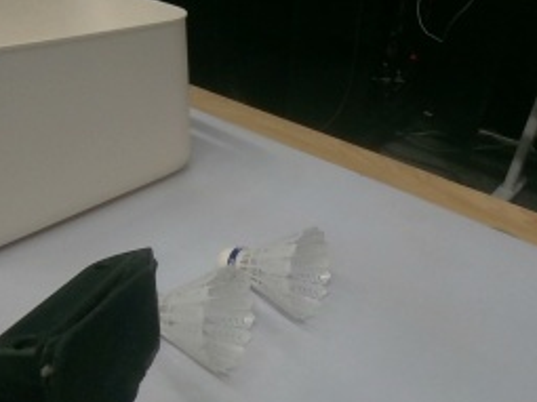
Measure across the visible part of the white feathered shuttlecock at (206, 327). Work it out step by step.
True span ≈ 5.5 cm
Edge pixels: (202, 276), (211, 370)
Apparent span = √((211 - 202)² + (370 - 276)²) = 94 px
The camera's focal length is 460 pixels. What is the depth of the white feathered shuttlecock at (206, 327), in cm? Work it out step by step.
Depth = focal length · true span / apparent span = 460 · 5.5 / 94 = 26.9 cm
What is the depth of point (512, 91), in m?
1.697
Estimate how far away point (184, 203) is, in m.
0.423
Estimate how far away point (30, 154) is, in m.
0.329
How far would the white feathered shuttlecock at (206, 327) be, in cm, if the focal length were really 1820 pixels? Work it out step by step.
Depth = focal length · true span / apparent span = 1820 · 5.5 / 94 = 106.5 cm
